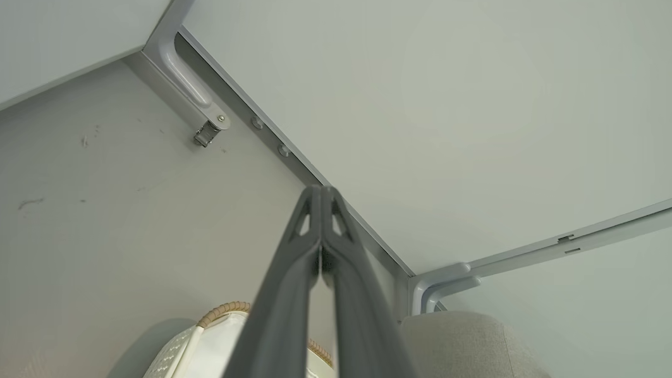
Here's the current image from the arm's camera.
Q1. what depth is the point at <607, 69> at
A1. 50.6cm.

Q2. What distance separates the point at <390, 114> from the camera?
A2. 62.1cm.

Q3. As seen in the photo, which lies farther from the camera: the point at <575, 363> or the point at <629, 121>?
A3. The point at <575, 363>.

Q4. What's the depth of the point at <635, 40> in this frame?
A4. 46.9cm.

